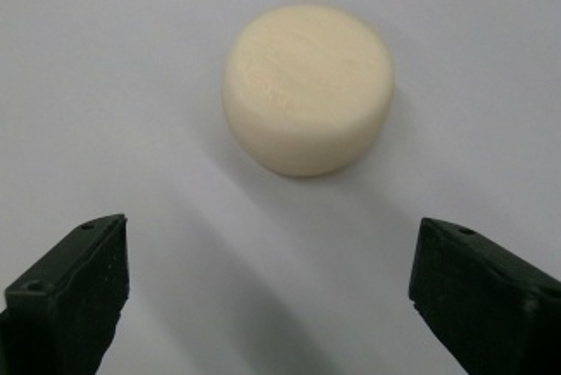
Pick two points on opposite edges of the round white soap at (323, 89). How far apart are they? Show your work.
Physical size ≈ 6.1 cm
Edges: (223, 89), (392, 89)
Size in pixels = 392 - 223 = 169 px
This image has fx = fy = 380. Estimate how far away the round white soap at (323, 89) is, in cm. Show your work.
Distance = focal length · physical size / size in pixels = 380 · 6.1 / 169 = 13.7 cm
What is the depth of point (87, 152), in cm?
16.6
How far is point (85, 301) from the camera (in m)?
0.073
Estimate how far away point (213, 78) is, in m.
0.174
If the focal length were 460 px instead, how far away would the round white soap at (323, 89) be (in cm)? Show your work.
Distance = focal length · physical size / size in pixels = 460 · 6.1 / 169 = 16.6 cm
